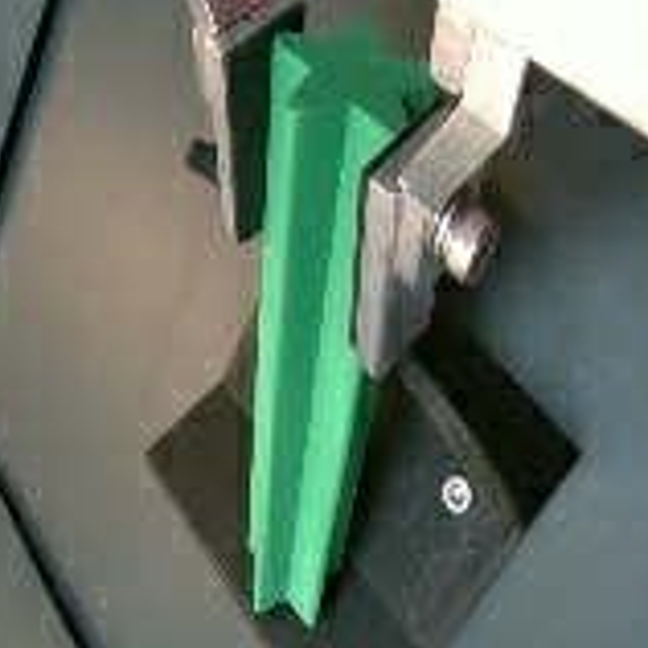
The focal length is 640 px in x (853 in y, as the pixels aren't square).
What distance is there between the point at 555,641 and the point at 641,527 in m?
0.041

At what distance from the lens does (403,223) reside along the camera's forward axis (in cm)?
10.8

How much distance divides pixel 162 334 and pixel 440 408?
16.9 cm

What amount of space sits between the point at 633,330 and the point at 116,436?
23.3 cm

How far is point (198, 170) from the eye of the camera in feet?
0.620

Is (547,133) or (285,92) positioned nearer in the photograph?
(285,92)

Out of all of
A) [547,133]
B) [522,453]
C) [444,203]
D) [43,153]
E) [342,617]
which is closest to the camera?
[444,203]

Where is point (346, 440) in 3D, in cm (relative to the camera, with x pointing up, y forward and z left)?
(-2.4, 17.2, -0.6)

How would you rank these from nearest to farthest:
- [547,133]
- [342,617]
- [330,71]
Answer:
1. [330,71]
2. [547,133]
3. [342,617]

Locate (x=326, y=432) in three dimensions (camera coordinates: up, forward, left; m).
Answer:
(-0.022, 0.175, 0.000)

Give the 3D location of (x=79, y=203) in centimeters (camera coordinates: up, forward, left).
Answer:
(4.6, 32.3, 12.4)

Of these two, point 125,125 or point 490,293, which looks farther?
point 125,125

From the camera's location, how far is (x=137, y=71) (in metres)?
0.299

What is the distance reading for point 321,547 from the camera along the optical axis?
20.1 centimetres

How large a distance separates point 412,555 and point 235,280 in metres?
0.113

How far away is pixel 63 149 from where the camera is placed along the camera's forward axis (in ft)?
1.073

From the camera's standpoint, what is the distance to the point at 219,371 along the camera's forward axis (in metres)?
0.279

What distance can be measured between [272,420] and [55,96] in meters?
0.226

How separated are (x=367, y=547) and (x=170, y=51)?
0.599ft

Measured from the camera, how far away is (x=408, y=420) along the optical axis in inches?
8.95

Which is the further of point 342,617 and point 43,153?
point 43,153

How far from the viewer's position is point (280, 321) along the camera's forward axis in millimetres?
154

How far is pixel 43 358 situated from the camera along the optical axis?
0.342 metres
